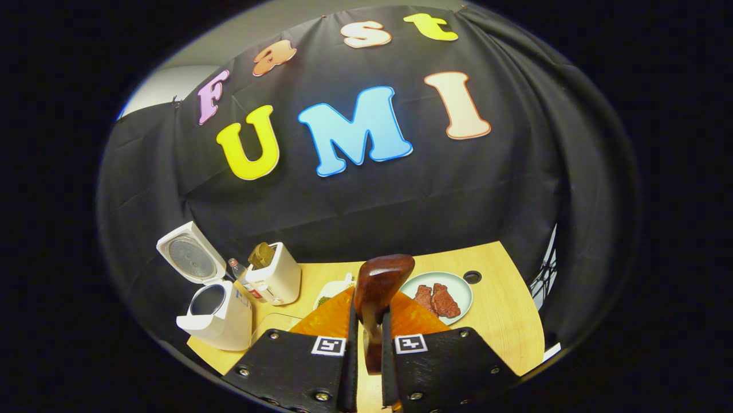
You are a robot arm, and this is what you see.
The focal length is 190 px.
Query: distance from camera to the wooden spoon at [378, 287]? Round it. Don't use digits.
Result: nine centimetres
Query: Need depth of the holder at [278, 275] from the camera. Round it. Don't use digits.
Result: forty-eight centimetres
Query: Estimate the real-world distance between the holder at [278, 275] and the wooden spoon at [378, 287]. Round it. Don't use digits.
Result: fifty-one centimetres
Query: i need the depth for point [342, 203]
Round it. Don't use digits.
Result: sixty-seven centimetres
